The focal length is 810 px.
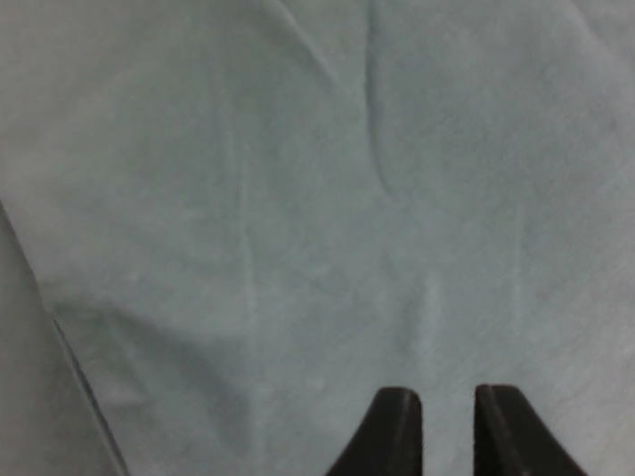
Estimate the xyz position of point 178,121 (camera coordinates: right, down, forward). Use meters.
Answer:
(-0.032, -0.027, 0.195)

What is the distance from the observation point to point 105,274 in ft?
0.643

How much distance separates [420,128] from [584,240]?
4.8 cm

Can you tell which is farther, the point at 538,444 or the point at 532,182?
the point at 532,182

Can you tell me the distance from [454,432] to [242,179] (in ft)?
0.258

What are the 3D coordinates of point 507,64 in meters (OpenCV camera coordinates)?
(0.045, -0.042, 0.190)

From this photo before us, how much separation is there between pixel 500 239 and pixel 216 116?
0.240ft

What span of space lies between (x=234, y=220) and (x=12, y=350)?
2.32 inches

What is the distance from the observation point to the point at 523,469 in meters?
0.087

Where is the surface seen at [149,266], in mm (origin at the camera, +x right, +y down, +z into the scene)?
(-39, 7, 196)

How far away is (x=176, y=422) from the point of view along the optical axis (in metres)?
0.194

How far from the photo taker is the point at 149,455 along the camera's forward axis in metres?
0.193

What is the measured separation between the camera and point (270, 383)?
194 millimetres

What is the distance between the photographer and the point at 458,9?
0.191 m

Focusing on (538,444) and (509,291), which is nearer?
(538,444)

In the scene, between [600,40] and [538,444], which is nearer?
[538,444]

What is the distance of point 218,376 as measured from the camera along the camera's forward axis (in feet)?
0.638

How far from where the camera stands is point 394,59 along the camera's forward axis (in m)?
0.192

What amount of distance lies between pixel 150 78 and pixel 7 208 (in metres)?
0.044

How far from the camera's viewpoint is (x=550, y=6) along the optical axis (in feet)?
0.622

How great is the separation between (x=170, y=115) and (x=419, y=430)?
0.118 metres
